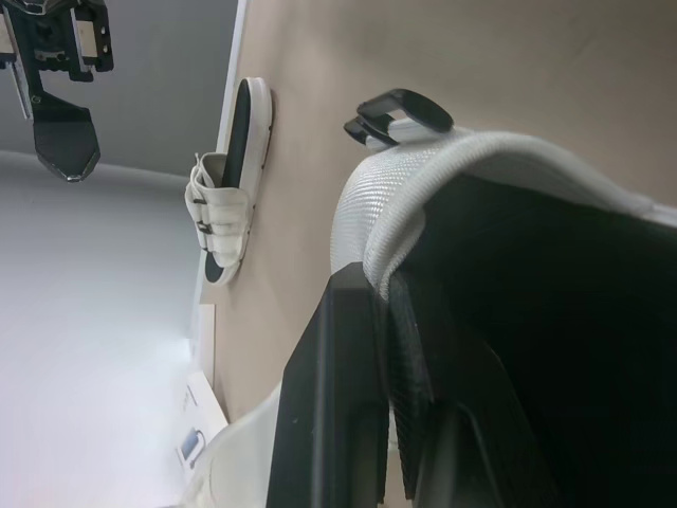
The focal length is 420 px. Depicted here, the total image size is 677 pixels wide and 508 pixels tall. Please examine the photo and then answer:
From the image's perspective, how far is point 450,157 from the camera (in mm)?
77

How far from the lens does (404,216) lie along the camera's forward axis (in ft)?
0.257

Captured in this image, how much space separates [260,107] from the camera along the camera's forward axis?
0.417 metres

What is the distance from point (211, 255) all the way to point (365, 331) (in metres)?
0.476

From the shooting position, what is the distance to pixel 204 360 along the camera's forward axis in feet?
2.037

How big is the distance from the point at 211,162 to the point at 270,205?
0.138m

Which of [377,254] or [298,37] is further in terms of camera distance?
[298,37]

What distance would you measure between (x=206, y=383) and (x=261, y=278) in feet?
0.836

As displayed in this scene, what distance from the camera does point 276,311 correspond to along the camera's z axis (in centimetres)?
37.9

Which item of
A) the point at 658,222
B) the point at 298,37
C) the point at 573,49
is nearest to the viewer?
the point at 658,222

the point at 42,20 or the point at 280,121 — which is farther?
the point at 280,121

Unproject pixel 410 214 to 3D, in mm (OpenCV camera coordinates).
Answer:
(13, -7, 78)

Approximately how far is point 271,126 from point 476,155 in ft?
1.270

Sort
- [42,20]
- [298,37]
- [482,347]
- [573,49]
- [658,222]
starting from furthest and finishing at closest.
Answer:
[298,37] → [42,20] → [573,49] → [658,222] → [482,347]

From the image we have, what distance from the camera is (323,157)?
1.001ft

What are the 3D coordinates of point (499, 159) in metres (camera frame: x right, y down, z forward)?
(0.031, -0.018, 0.080)

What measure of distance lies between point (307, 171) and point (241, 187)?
0.142 metres

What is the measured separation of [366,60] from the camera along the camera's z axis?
0.250m

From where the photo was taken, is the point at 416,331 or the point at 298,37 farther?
the point at 298,37

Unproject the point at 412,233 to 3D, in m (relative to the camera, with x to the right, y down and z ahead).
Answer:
(0.014, -0.004, 0.080)

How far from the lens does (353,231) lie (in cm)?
10.7

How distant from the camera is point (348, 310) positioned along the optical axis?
0.230ft
